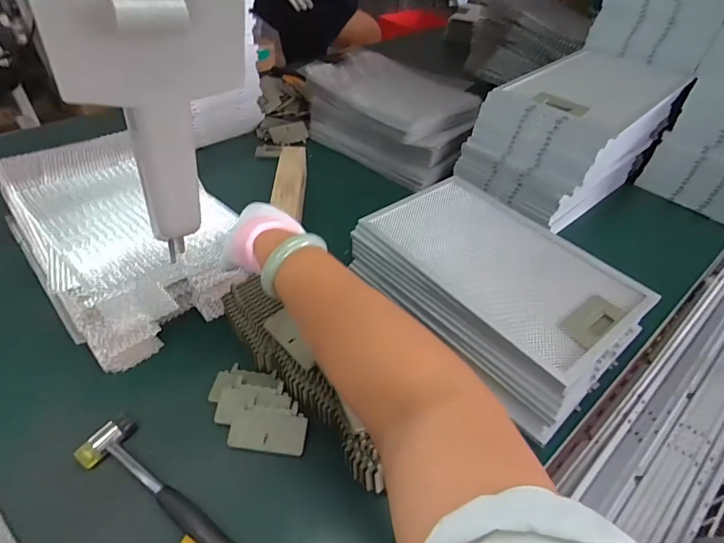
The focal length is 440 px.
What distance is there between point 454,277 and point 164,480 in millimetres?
401

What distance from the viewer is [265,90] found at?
3.358ft

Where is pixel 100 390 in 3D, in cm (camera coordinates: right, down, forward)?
(-32.1, 14.5, 54.4)

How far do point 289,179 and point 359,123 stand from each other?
0.23 m

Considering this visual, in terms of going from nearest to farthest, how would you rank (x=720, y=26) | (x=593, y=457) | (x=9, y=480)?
1. (x=9, y=480)
2. (x=593, y=457)
3. (x=720, y=26)

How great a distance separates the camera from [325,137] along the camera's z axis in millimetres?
1002

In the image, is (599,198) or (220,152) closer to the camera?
(599,198)

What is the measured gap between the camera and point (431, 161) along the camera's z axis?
842mm

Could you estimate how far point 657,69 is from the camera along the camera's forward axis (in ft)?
2.56

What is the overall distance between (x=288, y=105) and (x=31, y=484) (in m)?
0.85

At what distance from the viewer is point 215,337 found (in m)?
0.61

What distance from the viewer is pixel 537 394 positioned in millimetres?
490

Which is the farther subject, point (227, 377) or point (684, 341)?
point (684, 341)

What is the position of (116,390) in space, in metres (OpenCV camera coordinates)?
(-0.302, 0.146, 0.545)

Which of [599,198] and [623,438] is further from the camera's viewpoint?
[599,198]

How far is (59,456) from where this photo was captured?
1.577ft

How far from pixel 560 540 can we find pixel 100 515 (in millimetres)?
433

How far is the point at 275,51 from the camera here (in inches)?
97.45

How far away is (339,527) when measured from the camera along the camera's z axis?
449 mm

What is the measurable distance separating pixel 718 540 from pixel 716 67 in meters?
0.74

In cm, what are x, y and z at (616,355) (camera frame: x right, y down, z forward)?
(30.5, 10.0, 54.1)

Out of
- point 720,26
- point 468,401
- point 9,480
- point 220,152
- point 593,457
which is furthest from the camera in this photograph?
point 220,152

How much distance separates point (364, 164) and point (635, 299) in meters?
0.62
